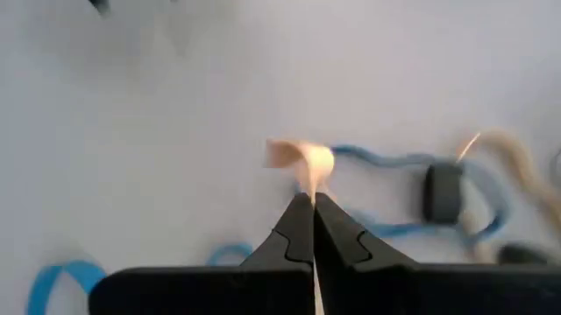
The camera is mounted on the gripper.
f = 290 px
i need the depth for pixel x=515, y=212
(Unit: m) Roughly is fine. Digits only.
0.22
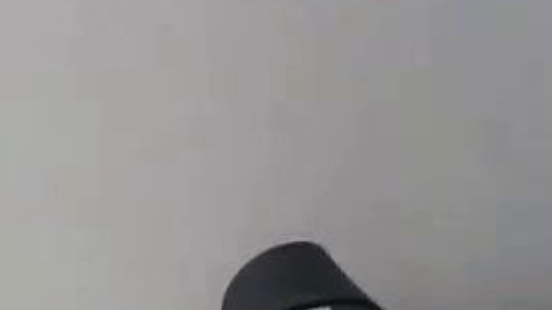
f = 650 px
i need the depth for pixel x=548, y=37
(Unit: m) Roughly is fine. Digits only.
0.25
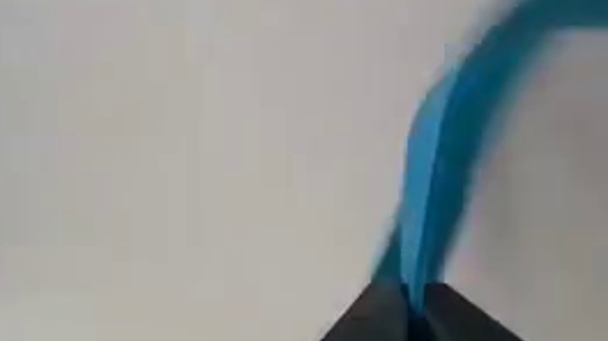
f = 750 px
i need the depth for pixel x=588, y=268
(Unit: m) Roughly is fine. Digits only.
0.17
